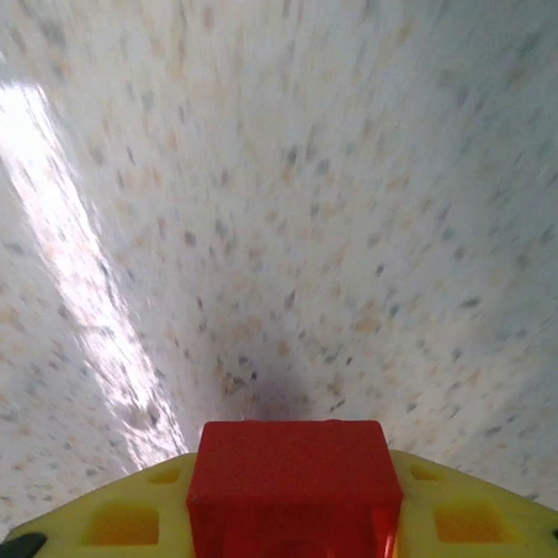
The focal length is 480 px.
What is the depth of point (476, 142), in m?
0.10
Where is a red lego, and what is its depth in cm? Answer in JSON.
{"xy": [293, 501], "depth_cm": 7.3}
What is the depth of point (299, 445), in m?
0.08
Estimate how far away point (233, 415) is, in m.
0.12
